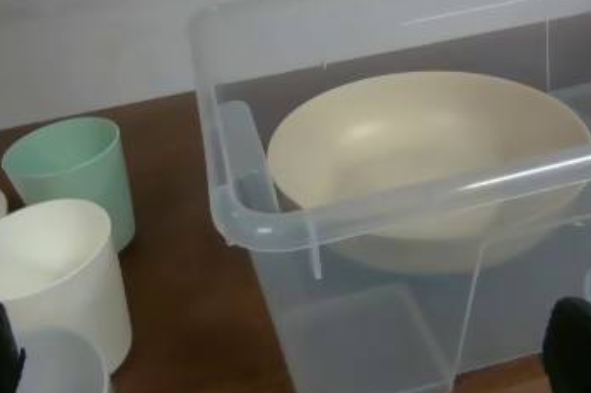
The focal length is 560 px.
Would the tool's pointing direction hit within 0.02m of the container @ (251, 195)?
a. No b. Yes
a
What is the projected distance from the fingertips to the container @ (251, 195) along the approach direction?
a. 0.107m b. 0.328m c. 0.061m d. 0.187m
a
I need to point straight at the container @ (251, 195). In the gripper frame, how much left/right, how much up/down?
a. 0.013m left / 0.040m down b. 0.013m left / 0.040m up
a
